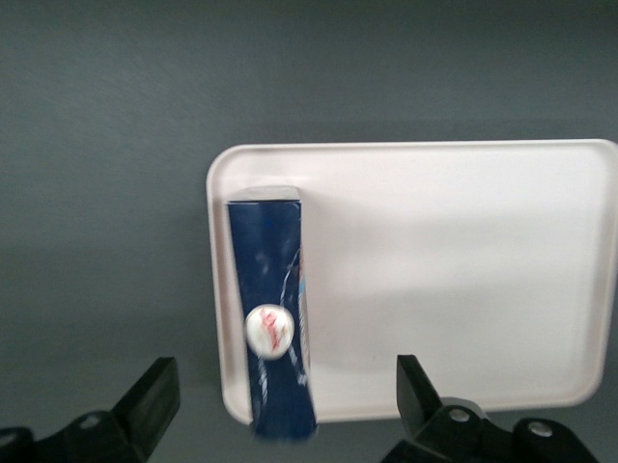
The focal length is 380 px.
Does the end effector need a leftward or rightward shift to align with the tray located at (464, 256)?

Right

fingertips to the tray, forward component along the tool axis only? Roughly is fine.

About 15 centimeters

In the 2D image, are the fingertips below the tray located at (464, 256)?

Yes

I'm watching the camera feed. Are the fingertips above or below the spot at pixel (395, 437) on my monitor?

Above

